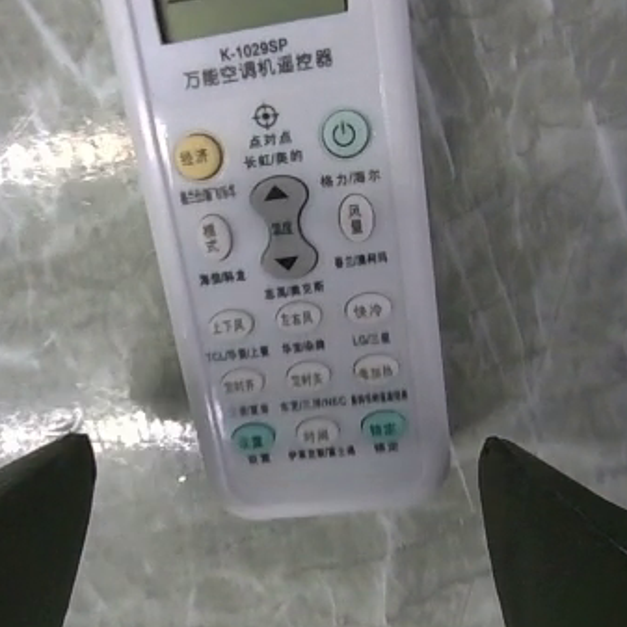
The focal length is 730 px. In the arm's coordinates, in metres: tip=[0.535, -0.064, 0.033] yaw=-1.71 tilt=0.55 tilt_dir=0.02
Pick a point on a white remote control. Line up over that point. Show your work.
White remote control: at (259, 32)
Spot straight below the gripper: (281, 455)
Gap right in the picture ≈ -0.001 m
Gap up in the picture ≈ 0.079 m
Picture right, in the arm's axes = (cos(yaw), sin(yaw)) = (cos(-1.71), sin(-1.71)) = (-0.139, -0.990)
Picture up, in the arm's axes = (-sin(yaw), cos(yaw)) = (0.990, -0.139)
Move = gap right · picture right + gap up · picture up = -0.001 · (-0.139, -0.990) + 0.079 · (0.990, -0.139) = (0.078, -0.010) m
New position = tip + move = (0.535, -0.064) + (0.078, -0.010) = (0.613, -0.074) m
Length of the move = √(0.078² + (-0.010)²) = 0.079 m
Already lined up (within 0.02 m)? 0.079 ≥ 0.02, so no
